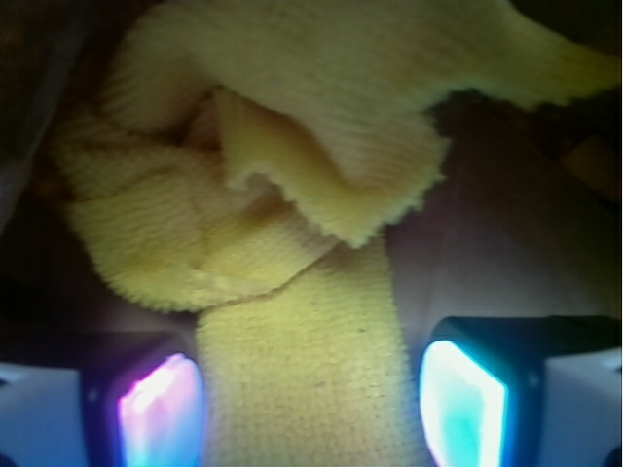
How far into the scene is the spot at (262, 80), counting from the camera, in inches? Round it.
2
